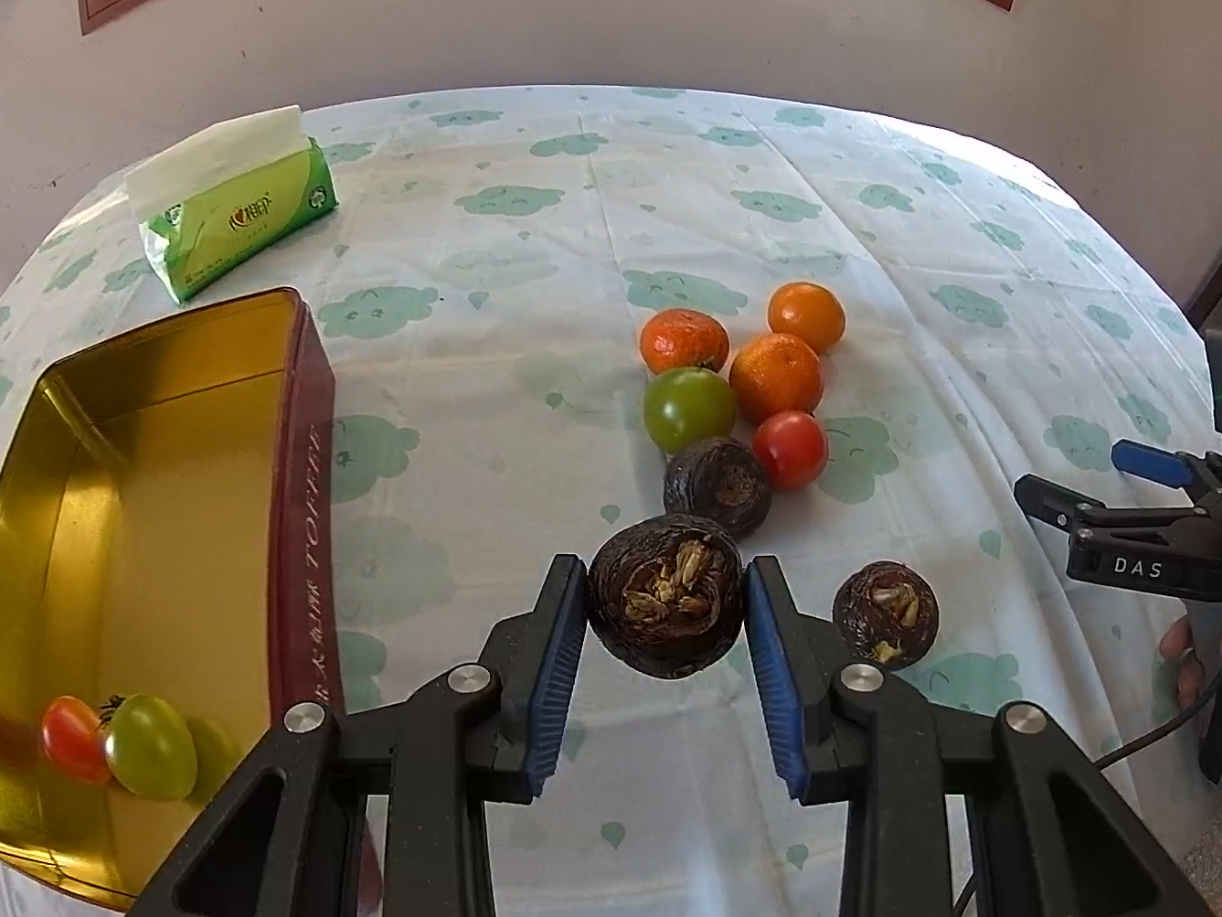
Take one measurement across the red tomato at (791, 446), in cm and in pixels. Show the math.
True size ~ 2.9 cm
Edges: (775, 416), (811, 482)
Size in pixels = sqrt((811 - 775)**2 + (482 - 416)**2) = 75 px
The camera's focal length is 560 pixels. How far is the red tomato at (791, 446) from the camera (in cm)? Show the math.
Depth = focal length * true size / size in pixels = 560 * 2.9 / 75 = 21.7 cm
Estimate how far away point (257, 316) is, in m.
0.200
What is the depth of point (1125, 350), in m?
0.357
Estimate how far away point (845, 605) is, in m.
0.179
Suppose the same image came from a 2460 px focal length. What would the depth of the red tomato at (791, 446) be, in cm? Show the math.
Depth = focal length * true size / size in pixels = 2460 * 2.9 / 75 = 95.1 cm
